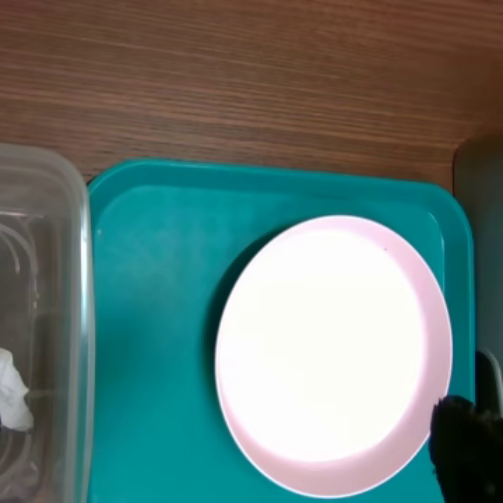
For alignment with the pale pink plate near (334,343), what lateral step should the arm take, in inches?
right 3.4 inches

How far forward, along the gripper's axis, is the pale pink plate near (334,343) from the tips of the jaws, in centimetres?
19.3 centimetres

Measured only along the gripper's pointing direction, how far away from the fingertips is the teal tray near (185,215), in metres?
0.205 metres

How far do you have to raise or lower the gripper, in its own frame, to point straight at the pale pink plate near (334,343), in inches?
down 5.1 inches

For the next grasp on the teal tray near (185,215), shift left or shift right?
left

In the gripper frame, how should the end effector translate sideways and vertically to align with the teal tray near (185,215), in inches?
left 0.8 inches / down 1.4 inches

